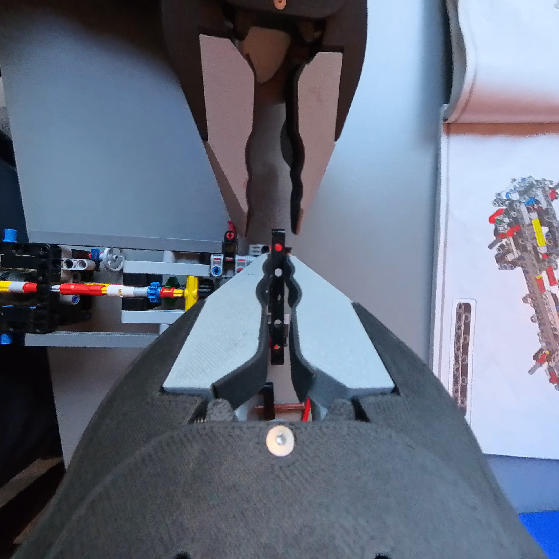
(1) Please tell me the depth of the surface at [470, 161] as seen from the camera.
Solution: It's roughly 7.3 inches from the lens.
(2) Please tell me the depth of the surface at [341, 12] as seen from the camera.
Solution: It's roughly 4.4 inches from the lens.
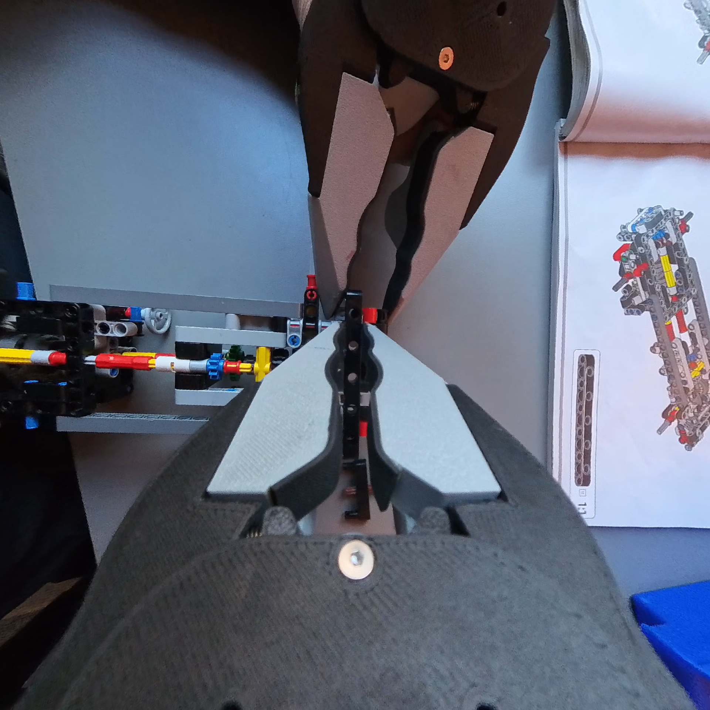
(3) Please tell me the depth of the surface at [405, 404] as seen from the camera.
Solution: It's roughly 3.5 inches from the lens.
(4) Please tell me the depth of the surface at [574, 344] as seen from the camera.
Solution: It's roughly 7.8 inches from the lens.
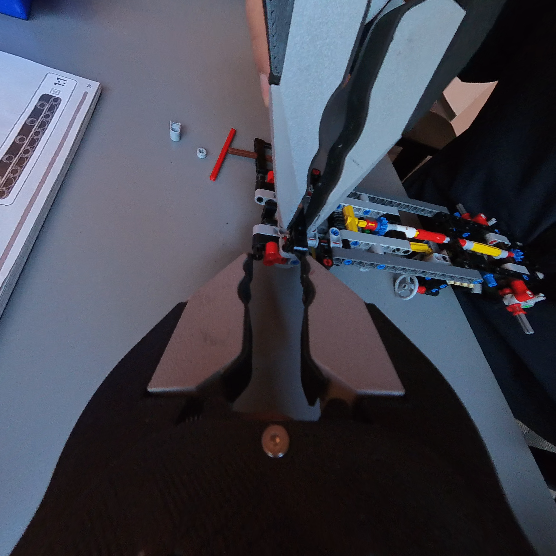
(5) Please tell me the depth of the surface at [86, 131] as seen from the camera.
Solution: It's roughly 6.4 inches from the lens.
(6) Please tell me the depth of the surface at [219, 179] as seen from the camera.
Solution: It's roughly 7.4 inches from the lens.
